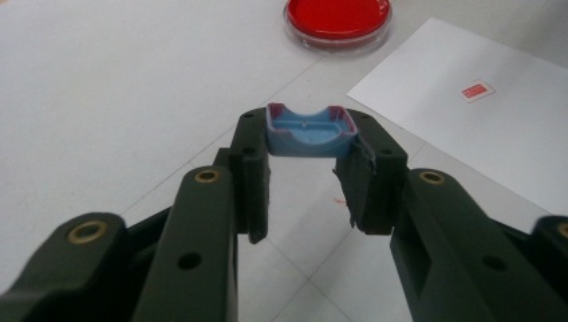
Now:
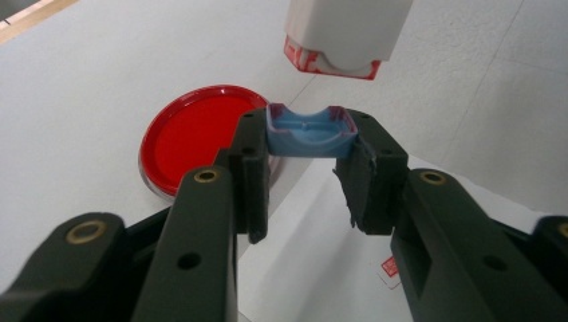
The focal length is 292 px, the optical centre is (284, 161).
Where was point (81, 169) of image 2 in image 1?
[229, 25]
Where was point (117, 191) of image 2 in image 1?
[261, 39]
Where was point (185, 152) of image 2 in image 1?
[320, 14]
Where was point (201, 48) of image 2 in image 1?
out of view
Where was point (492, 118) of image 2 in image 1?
[554, 23]
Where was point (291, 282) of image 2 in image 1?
[398, 95]
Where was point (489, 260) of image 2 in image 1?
on the gripper
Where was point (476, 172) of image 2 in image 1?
[536, 52]
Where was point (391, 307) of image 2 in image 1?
[469, 112]
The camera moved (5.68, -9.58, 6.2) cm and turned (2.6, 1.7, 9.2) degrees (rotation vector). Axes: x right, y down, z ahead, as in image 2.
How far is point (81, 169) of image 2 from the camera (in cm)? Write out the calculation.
Match in image 1: (229, 25)
Lens distortion: small
Without the rotation = (229, 25) rotated by (-2.6, -1.7, -9.2) degrees = (201, 51)
Parallax in x = 201 - 81 = 120 px
Pixels from centre = 201 - 284 = -83 px
Depth = (focal length * move right - pixels from centre * move ahead) / parallax = (292 * 5.68 - (-83) * 6.2) / 120 = (1658.56 - (-514.6)) / 120 = 2173.16 / 120 = 18.1 cm
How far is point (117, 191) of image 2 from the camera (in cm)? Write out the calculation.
Match in image 1: (261, 39)
Lens distortion: small
Without the rotation = (261, 39) rotated by (-2.6, -1.7, -9.2) degrees = (235, 60)
Parallax in y = 60 - 191 = -131 px
Pixels from centre = 60 - 161 = -101 px
Depth = (focal length * move down - pixels from centre * move ahead) / parallax = (292 * (-9.58) - (-101) * 6.2) / (-131) = (-2797.36 - (-626.2)) / (-131) = -2171.16 / (-131) = 16.6 cm
